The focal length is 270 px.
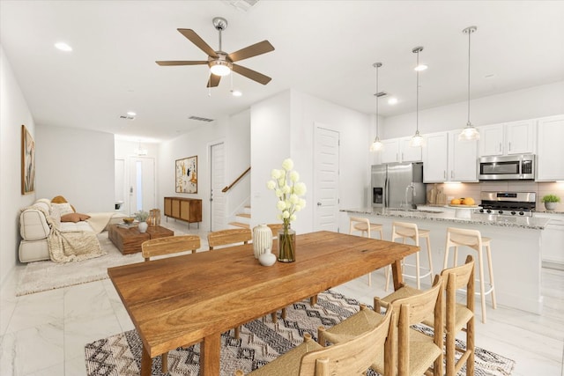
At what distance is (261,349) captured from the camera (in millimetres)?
2102

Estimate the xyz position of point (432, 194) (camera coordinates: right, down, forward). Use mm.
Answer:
(3176, 130, 5703)

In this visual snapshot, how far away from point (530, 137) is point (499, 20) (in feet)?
8.58

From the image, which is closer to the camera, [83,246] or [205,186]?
[83,246]

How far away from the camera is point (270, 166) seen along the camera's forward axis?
4.96m

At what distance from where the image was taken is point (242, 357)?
201cm

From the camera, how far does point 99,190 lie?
8.12 meters

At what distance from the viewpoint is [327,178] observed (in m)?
5.21

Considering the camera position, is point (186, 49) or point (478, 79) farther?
point (478, 79)

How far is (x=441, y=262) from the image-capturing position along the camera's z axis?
3354mm

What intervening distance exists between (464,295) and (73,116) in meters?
8.34

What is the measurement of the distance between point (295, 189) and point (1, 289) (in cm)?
391

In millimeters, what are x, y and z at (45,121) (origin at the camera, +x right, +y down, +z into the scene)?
(-6025, -1705, 6871)

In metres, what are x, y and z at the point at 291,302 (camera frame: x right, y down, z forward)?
(0.04, 0.52, 1.23)

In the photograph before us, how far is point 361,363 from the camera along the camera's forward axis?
2.83 feet

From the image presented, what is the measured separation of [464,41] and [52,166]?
956 centimetres

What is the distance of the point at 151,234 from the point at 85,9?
145 inches

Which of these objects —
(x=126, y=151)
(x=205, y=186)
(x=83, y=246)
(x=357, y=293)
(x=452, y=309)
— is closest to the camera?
(x=452, y=309)

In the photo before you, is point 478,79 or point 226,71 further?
point 478,79

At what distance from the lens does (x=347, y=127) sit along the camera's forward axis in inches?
224

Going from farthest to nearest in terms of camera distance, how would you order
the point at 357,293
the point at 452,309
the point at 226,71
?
the point at 357,293
the point at 226,71
the point at 452,309

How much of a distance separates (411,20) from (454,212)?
2396mm

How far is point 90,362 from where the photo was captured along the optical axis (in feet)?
6.36
